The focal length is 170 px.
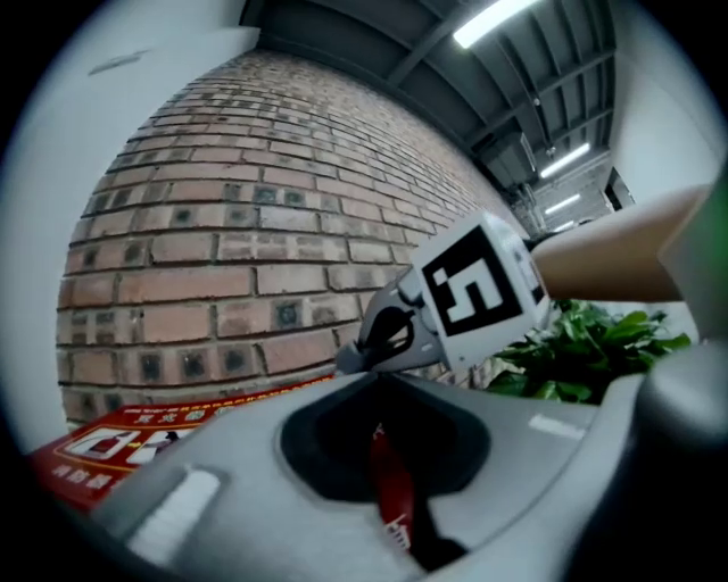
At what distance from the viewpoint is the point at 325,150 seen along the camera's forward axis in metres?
0.406

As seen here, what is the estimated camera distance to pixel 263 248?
0.844 feet

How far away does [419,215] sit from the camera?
1.799 ft

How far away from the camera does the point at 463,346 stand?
0.302 feet

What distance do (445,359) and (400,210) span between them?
1.554 feet

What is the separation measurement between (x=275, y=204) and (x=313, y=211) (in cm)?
7.7

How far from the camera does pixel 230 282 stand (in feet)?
0.709

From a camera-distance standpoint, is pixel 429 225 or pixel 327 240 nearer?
pixel 327 240

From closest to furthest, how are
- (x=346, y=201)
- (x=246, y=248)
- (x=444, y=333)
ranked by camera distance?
(x=444, y=333)
(x=246, y=248)
(x=346, y=201)

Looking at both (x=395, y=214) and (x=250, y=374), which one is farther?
(x=395, y=214)

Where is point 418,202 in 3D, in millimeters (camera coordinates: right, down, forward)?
(166, -311, 574)

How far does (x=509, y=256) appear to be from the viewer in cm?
6.9

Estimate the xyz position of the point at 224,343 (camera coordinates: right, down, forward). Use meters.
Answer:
(-0.208, 0.078, 0.191)

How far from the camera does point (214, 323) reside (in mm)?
190

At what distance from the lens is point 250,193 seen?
26.4cm

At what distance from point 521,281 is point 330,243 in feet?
1.045

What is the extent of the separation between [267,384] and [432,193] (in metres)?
0.842

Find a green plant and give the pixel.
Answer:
[584, 340]
